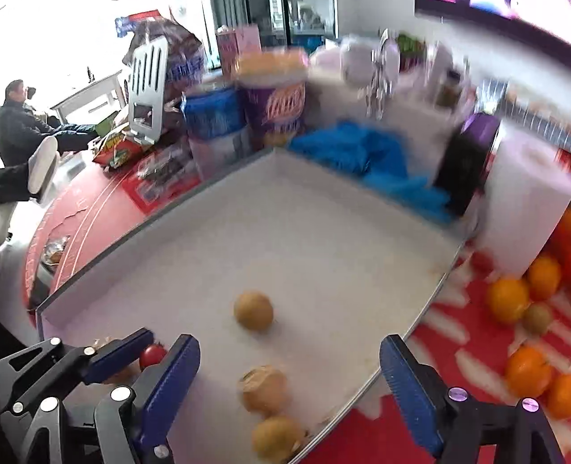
Is it more than 0.062 metres from the camera to the papery husked fruit near 264,390?
1) Yes
2) No
1
Can you measure the surface at 430,105 to the papery husked fruit near 264,390?
1) 0.153 metres
2) 0.426 metres
3) 0.255 metres
4) 0.711 metres
3
The surface at 430,105 or the surface at 372,151, which one's closer?
1) the surface at 430,105
2) the surface at 372,151
1
